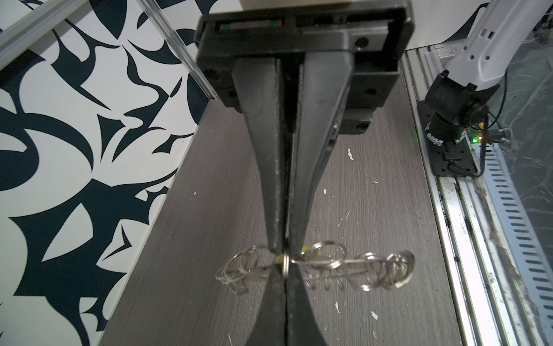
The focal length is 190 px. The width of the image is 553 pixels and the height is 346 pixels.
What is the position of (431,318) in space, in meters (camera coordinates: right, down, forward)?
(0.232, 0.225, 0.303)

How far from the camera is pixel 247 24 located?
0.300ft

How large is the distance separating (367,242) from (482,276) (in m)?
0.171

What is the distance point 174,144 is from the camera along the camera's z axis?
68.9 centimetres

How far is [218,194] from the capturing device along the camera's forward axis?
553 mm

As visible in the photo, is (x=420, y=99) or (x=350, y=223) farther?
(x=420, y=99)

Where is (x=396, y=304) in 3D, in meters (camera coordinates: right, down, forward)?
(0.189, 0.218, 0.323)

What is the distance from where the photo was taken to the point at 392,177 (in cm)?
42.7

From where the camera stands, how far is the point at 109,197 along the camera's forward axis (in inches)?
19.87

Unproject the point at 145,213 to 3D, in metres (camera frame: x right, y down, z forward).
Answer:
(-0.421, 0.136, 0.585)

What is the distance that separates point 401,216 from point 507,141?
0.261 metres

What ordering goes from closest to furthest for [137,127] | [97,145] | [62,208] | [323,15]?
[323,15]
[62,208]
[97,145]
[137,127]

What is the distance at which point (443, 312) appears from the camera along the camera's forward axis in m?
0.302

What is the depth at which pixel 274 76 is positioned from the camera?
8.3 cm

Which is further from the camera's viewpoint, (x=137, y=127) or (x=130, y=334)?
(x=137, y=127)

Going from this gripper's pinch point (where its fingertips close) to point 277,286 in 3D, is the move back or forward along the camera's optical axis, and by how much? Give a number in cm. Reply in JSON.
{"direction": "back", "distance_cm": 1.8}

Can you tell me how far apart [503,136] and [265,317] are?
0.574 metres

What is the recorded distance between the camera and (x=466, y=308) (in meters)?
0.298

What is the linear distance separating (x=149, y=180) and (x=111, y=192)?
103 mm

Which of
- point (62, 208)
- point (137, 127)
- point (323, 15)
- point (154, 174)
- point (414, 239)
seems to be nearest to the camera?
point (323, 15)

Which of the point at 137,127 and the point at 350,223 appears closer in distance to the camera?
the point at 350,223

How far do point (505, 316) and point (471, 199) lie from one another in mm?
170

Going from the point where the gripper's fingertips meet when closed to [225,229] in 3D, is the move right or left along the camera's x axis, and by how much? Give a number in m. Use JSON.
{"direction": "left", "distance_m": 0.148}

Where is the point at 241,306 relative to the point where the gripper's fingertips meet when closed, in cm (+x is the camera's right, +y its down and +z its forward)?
(-8.5, 21.8, 29.8)

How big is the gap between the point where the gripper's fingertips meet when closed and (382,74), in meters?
0.107

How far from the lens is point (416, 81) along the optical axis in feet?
1.749

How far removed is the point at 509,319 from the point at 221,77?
0.472 metres
